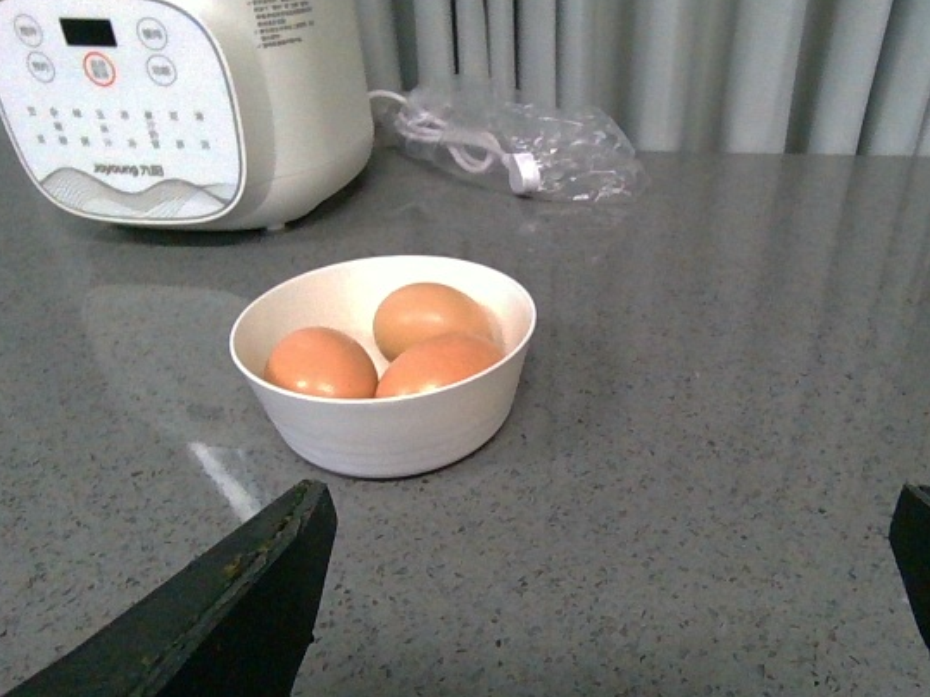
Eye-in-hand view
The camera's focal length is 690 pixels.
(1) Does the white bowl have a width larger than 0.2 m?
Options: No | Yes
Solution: No
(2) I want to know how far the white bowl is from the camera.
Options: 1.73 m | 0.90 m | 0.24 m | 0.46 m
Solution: 0.24 m
